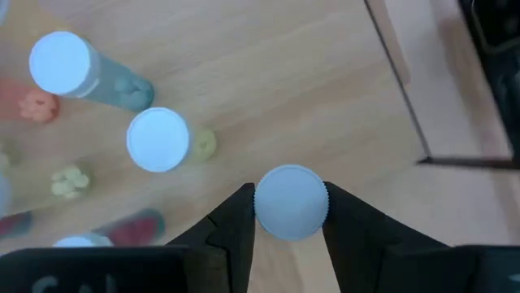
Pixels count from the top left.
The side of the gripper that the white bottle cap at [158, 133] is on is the left.
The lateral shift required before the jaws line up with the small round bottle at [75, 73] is 8.3 cm to the left.
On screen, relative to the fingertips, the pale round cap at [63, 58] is higher.
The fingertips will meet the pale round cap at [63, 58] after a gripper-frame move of 8.7 cm to the left, 5.4 cm up and 1.0 cm forward.
